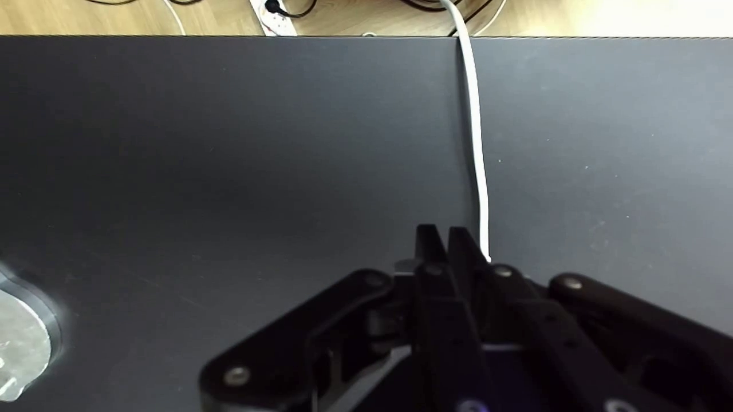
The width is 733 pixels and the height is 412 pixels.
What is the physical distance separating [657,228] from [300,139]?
1.409 feet

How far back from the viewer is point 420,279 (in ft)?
0.407

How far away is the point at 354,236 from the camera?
1.644ft

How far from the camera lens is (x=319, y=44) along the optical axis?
0.436 m

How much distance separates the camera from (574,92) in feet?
1.480

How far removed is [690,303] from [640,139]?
0.230 metres

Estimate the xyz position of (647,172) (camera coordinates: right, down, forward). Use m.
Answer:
(0.314, -0.040, 0.478)

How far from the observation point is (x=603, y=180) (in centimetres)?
48.0

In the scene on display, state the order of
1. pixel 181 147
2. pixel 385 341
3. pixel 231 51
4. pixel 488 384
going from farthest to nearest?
pixel 181 147 > pixel 231 51 > pixel 385 341 > pixel 488 384

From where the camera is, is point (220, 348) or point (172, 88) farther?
point (220, 348)

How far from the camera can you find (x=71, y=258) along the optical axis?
1.696 ft

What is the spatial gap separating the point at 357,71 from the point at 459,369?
40.7 cm

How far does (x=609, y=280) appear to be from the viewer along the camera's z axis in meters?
0.519

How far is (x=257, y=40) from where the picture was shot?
17.15 inches

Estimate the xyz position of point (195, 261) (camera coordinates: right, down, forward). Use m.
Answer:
(-0.215, 0.066, 0.517)

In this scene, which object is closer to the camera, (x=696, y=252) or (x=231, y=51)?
(x=231, y=51)

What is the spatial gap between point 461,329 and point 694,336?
57 mm

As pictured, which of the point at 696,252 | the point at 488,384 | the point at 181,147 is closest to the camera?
the point at 488,384

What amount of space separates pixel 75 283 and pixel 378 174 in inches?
15.94

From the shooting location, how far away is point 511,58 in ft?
1.445

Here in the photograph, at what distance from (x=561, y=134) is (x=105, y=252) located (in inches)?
21.80

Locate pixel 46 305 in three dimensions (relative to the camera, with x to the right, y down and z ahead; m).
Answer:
(-0.416, 0.126, 0.540)

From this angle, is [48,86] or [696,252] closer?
[48,86]
